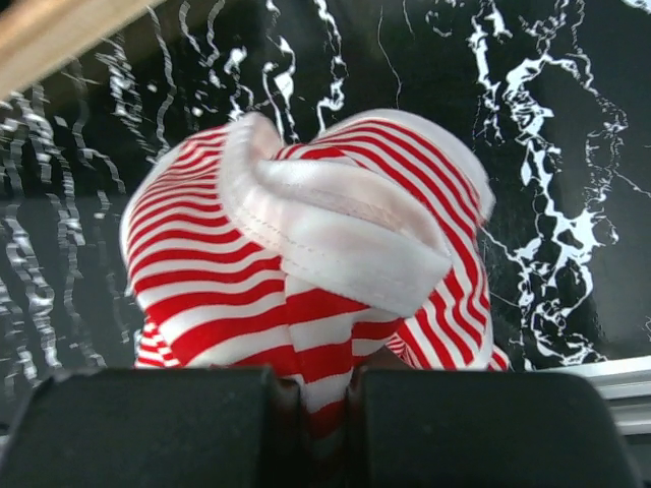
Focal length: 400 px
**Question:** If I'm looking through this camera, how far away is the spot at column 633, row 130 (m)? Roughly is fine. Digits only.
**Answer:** 0.26

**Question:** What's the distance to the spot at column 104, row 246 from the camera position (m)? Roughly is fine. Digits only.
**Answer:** 0.37

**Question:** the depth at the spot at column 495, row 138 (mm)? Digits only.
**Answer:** 281

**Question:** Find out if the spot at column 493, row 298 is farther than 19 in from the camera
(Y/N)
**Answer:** N

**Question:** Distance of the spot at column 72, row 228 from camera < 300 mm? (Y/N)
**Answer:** N

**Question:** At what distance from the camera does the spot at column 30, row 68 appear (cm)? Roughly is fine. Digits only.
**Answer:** 36

